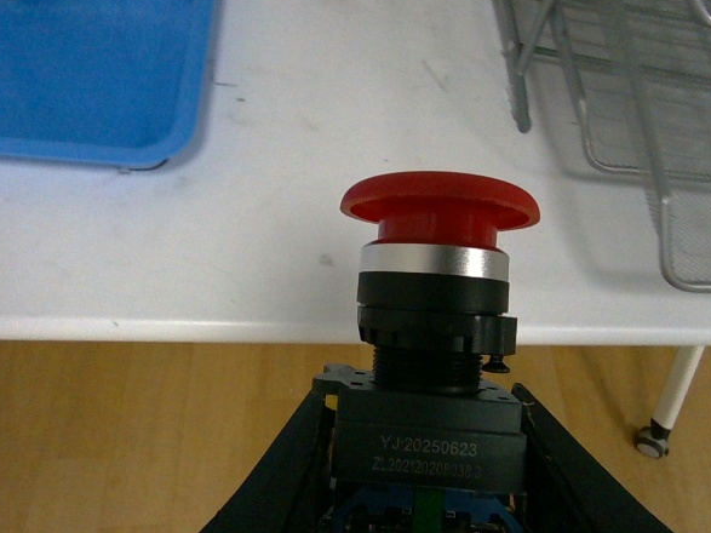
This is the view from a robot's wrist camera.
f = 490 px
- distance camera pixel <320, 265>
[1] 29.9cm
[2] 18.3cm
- 1
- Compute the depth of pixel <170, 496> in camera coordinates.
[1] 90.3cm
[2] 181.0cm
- 1
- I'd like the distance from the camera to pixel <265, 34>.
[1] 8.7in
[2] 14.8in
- 2
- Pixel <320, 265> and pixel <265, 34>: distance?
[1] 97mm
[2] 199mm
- 2
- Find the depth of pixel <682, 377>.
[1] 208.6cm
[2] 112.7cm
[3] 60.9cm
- 2
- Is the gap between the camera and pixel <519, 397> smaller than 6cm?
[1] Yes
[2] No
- 2
